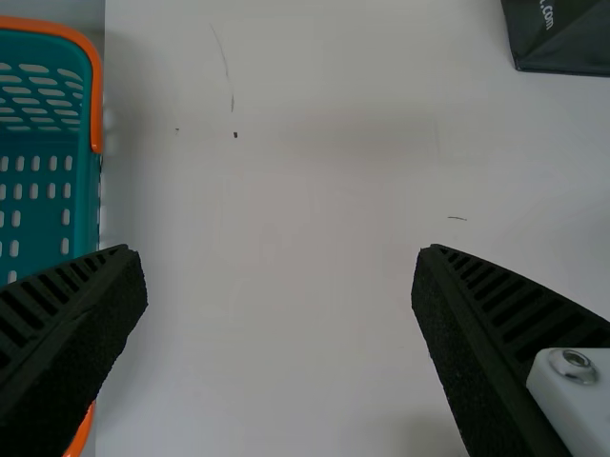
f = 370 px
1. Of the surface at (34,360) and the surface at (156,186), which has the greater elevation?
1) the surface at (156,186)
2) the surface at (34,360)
2
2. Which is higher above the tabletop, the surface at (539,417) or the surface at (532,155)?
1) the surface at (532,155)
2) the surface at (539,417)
2
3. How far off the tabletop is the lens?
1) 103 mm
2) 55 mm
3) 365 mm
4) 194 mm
3
